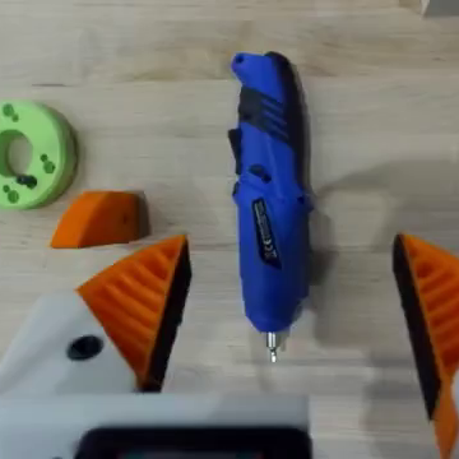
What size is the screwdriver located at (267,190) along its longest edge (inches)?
8.4
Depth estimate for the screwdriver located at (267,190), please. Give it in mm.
327
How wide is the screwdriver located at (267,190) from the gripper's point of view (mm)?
54
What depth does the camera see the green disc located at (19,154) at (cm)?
39.0
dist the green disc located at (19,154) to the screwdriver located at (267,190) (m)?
0.221
